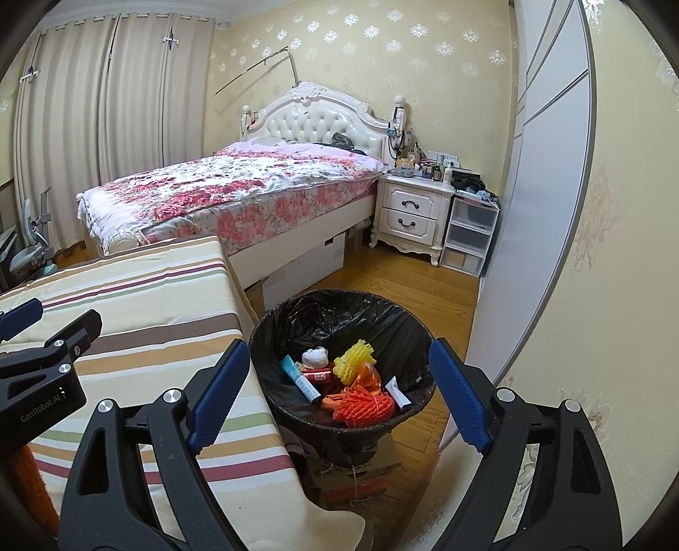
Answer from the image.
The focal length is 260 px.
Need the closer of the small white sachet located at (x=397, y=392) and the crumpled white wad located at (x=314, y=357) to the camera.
The small white sachet.
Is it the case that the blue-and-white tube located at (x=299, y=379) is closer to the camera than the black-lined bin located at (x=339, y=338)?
Yes.
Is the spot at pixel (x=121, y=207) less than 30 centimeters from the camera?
No.
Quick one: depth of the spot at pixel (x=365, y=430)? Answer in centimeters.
About 24.6 centimeters.
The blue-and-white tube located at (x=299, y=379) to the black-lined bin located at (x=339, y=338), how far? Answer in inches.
About 4.1 inches.
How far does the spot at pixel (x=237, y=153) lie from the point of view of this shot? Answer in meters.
About 2.167 meters.
